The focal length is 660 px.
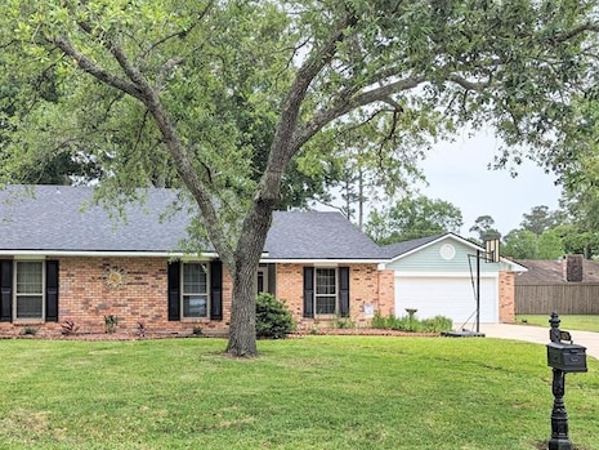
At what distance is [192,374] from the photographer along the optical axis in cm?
987

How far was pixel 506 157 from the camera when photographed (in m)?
11.6

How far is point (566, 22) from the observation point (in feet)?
28.2

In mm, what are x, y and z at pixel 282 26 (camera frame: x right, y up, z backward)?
(-319, 3705, -12341)

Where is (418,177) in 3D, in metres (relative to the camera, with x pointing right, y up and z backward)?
(2.70, 1.09, -15.26)

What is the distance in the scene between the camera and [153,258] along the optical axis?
17.8 meters

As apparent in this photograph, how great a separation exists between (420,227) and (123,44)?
47172 millimetres

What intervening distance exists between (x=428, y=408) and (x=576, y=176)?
13.3 ft

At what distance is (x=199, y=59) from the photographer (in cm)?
1191

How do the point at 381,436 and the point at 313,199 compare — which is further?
the point at 313,199

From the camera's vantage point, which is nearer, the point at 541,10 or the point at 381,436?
the point at 381,436

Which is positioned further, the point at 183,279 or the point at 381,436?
the point at 183,279

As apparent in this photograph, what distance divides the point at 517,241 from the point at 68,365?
63174 mm

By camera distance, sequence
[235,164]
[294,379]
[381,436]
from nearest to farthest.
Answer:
1. [381,436]
2. [294,379]
3. [235,164]

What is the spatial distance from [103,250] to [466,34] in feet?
38.2

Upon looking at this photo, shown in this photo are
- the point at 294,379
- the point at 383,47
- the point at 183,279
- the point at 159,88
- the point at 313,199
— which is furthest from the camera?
the point at 313,199

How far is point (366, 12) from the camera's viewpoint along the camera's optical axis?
8355mm

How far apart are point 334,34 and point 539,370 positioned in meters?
6.59

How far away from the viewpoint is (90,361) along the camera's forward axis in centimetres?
1124

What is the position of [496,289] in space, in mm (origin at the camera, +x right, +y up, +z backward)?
(7256, -2382, -24788)

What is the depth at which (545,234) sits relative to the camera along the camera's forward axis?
64518mm

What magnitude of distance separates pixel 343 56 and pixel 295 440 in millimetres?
5359

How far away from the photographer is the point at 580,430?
7.40 m
